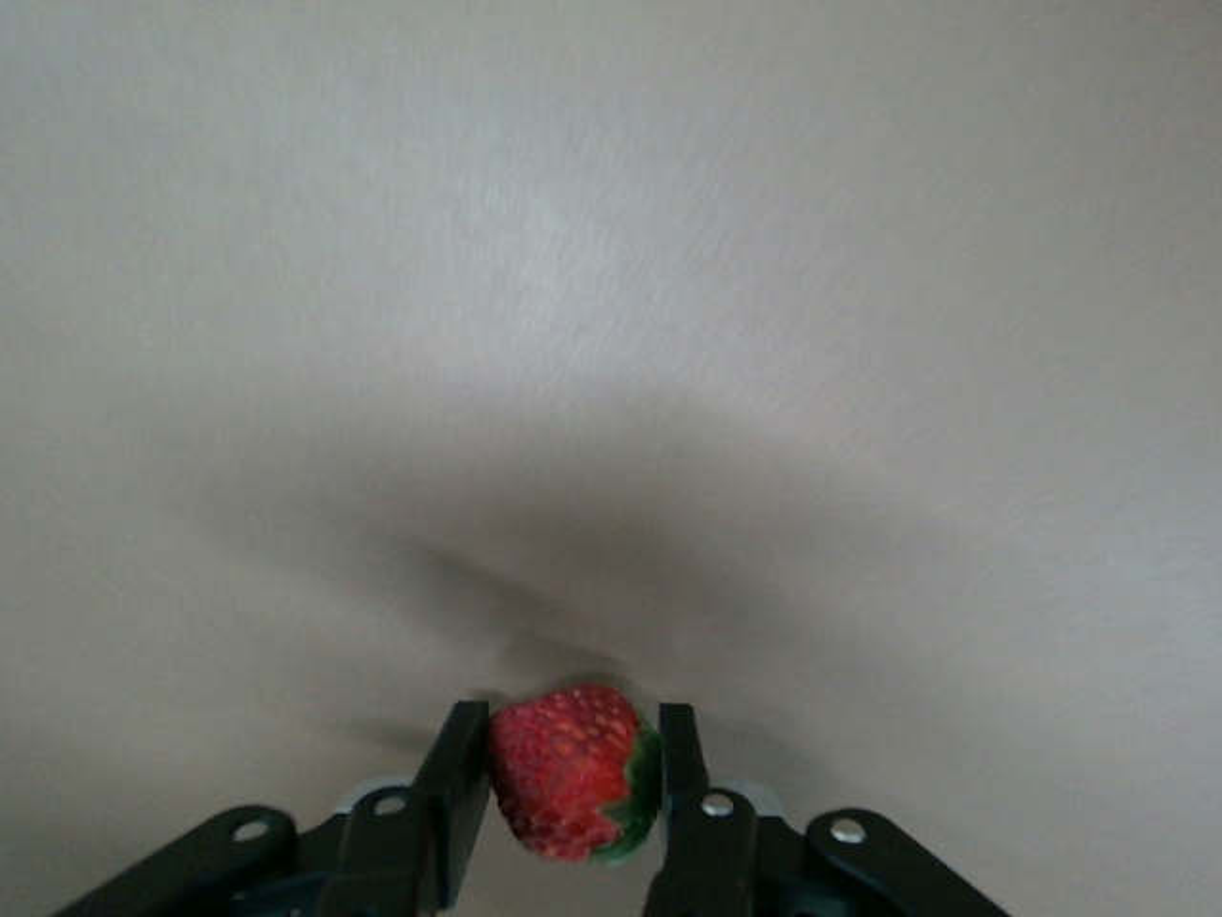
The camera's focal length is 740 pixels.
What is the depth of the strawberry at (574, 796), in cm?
12.9
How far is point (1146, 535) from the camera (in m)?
0.167
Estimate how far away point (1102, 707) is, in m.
0.171
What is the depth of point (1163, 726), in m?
0.173
